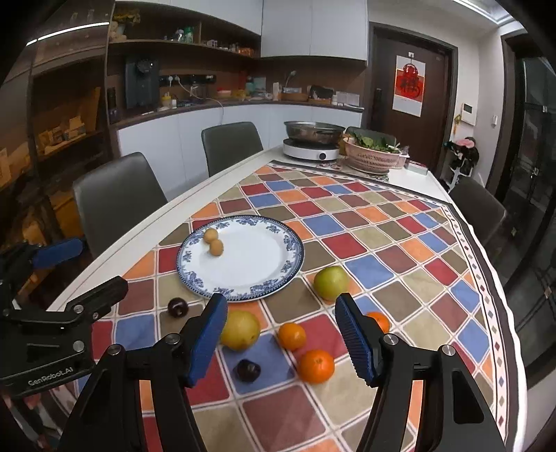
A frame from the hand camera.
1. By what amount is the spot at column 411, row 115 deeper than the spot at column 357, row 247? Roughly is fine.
About 130 cm.
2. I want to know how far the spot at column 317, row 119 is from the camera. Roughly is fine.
About 175 cm.
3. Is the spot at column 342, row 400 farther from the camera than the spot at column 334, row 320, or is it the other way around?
The spot at column 334, row 320.
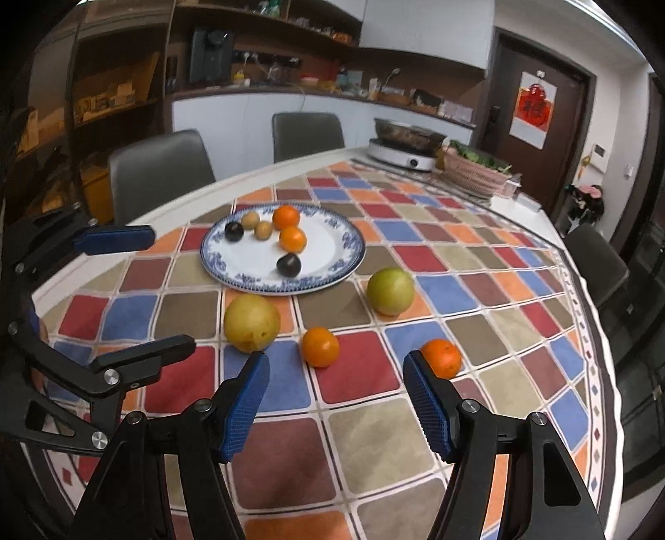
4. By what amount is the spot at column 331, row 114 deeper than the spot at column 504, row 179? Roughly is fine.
About 34 cm.
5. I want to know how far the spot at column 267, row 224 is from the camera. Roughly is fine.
About 33 cm.
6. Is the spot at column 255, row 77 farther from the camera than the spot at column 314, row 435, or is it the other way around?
The spot at column 255, row 77.
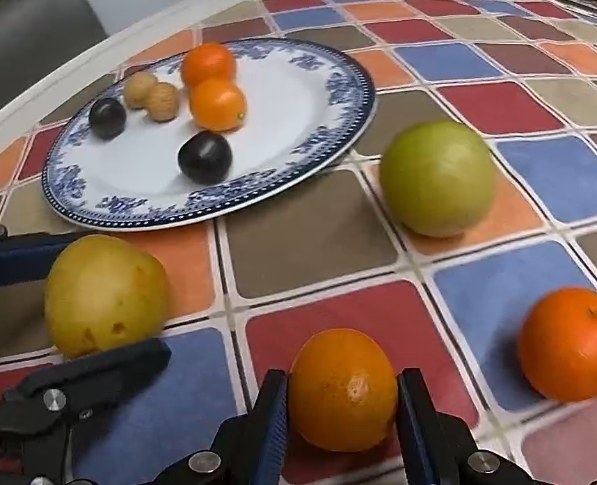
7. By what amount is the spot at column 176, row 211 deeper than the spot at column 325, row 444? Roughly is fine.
About 8 cm.
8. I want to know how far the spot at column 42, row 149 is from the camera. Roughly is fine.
About 29 cm.
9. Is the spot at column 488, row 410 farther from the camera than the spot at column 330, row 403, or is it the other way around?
The spot at column 488, row 410.
